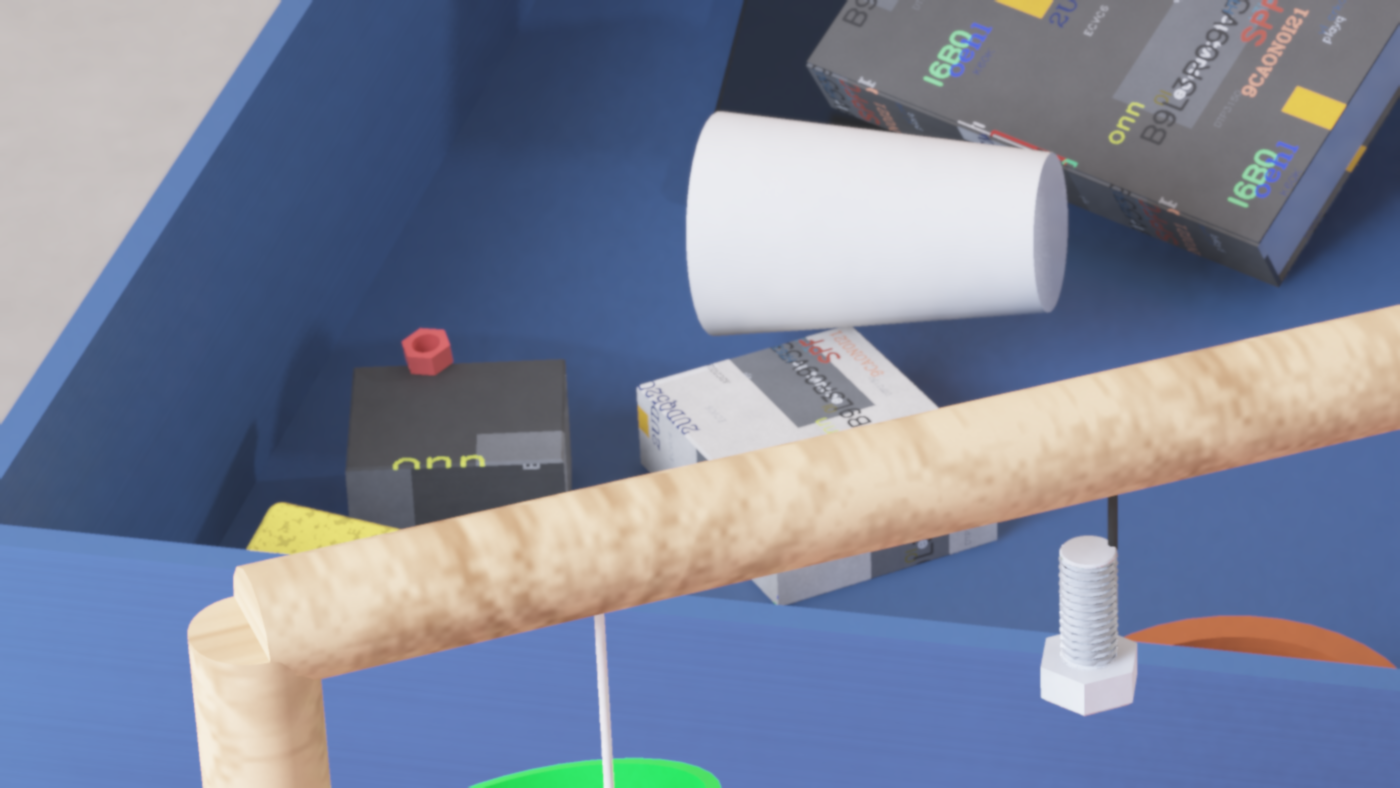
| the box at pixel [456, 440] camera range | 1.67 m |
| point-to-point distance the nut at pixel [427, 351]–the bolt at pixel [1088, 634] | 0.55 m |
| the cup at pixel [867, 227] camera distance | 1.70 m |
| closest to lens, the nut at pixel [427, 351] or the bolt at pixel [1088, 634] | the bolt |
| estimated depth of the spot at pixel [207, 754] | 1.12 m |
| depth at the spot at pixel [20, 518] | 1.53 m |
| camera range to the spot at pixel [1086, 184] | 1.82 m |
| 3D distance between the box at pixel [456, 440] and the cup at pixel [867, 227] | 0.14 m |
